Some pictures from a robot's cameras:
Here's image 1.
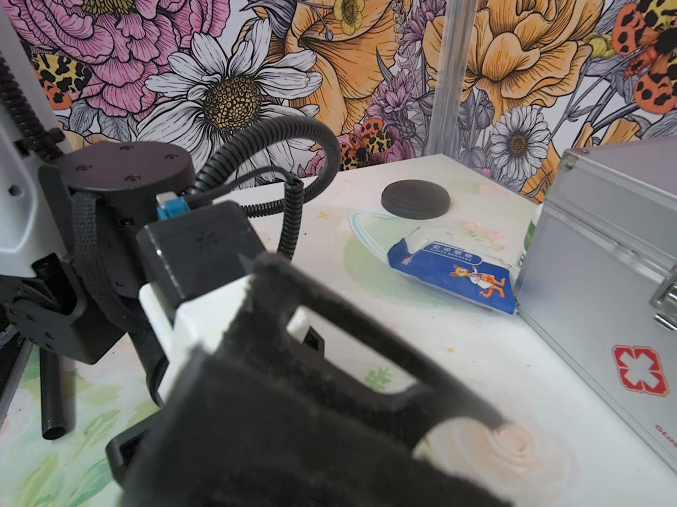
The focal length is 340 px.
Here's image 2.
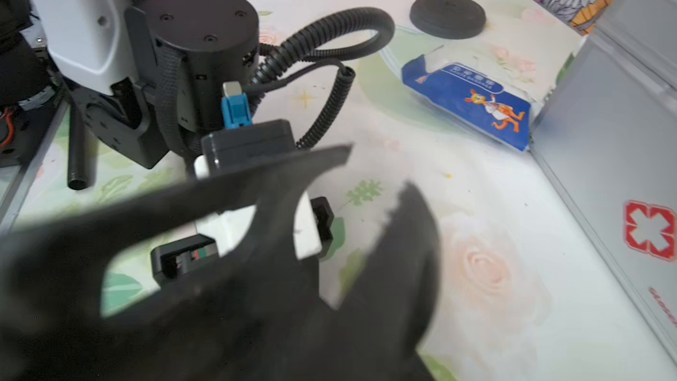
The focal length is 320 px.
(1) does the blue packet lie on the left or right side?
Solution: Right.
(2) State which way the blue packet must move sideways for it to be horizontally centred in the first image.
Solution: Left.
